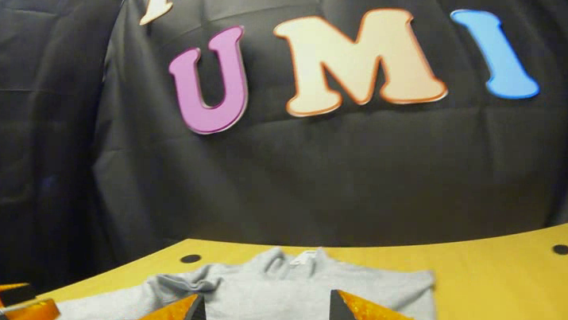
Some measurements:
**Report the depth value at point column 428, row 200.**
502 mm

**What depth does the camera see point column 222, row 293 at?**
364 mm

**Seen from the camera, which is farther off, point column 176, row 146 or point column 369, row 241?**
Point column 176, row 146

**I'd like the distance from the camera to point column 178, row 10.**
681 mm

